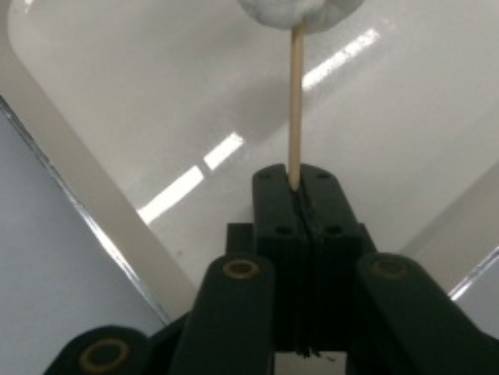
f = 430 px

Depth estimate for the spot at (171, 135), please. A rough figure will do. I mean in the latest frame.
0.12 m.

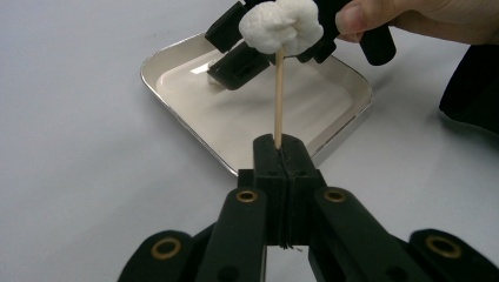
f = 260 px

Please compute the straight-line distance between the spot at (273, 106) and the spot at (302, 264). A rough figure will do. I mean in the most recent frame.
Just about 0.12 m.

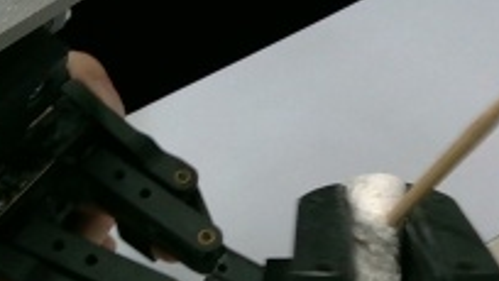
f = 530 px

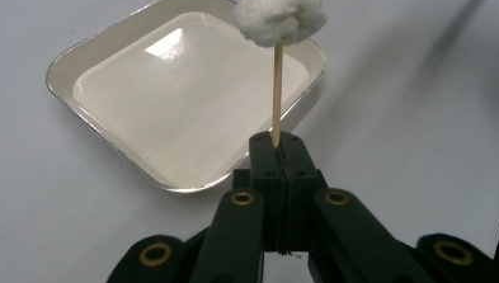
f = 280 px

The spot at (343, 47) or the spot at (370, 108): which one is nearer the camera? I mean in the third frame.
I'd say the spot at (370, 108).

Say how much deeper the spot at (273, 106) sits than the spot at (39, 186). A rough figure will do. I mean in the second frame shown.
The gap is 0.06 m.

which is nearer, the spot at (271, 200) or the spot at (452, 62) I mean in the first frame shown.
That's the spot at (271, 200).

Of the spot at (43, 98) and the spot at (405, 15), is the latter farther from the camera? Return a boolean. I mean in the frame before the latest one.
true

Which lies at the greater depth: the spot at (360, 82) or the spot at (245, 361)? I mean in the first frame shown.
My answer is the spot at (360, 82).

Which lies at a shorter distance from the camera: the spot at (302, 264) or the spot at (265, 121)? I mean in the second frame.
The spot at (302, 264) is nearer.

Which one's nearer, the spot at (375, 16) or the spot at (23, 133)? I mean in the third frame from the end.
That would be the spot at (375, 16).

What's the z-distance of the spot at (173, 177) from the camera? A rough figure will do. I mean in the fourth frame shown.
Maybe 0.16 m.

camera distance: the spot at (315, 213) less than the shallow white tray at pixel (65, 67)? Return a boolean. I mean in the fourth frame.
true

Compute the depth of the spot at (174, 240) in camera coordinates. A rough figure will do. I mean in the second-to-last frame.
It's roughly 0.16 m from the lens.

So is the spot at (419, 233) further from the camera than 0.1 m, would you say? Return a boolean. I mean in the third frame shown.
false

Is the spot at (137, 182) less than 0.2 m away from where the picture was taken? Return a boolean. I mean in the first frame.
true

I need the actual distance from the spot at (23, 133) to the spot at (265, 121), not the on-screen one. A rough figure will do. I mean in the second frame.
It's about 0.17 m.

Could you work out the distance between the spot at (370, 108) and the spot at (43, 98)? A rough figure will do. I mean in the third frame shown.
Around 0.24 m, point to point.

